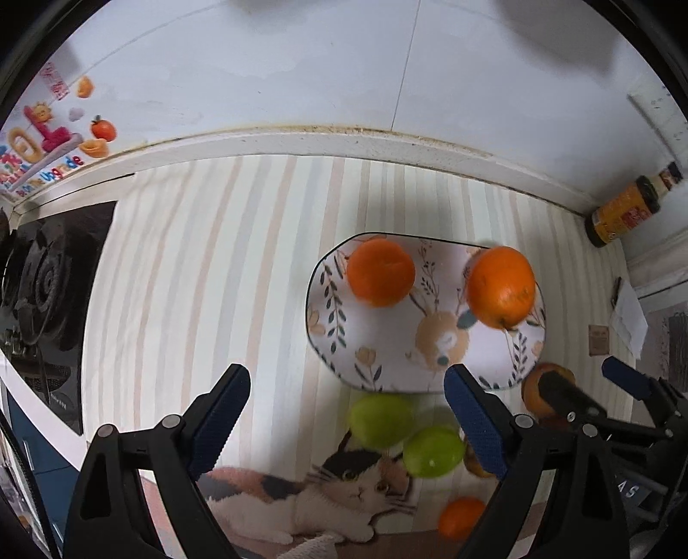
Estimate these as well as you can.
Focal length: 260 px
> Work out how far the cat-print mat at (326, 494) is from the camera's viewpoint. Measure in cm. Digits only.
22.5
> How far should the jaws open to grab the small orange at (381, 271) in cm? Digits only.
6.2
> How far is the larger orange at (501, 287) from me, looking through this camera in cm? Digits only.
20.9
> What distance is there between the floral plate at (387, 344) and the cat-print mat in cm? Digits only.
18.2
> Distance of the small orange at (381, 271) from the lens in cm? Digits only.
22.6
